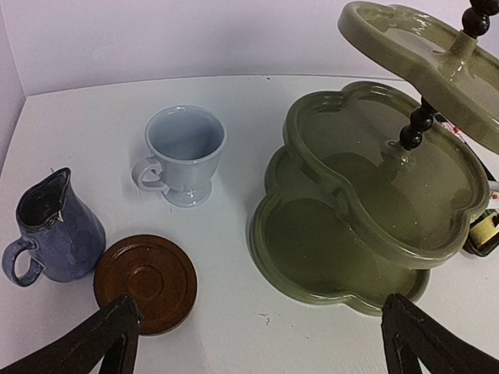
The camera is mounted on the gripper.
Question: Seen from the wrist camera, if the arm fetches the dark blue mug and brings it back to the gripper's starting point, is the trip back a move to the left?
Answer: No.

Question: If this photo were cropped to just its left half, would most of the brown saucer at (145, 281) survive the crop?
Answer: Yes.

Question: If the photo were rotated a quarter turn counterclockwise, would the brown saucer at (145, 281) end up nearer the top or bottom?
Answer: Bottom.

